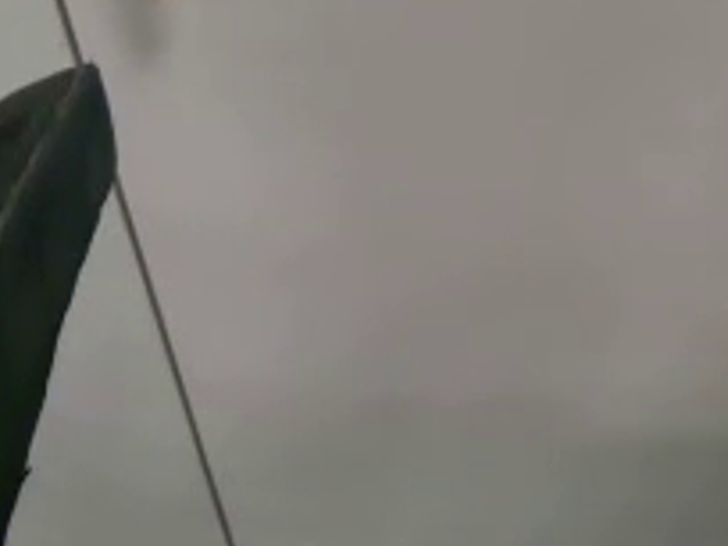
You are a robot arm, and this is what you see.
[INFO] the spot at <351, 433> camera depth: 492 millimeters
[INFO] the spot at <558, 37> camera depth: 316 millimeters
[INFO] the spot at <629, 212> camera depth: 372 millimeters
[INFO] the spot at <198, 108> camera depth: 348 millimeters
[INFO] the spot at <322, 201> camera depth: 378 millimeters
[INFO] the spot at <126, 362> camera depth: 461 millimeters
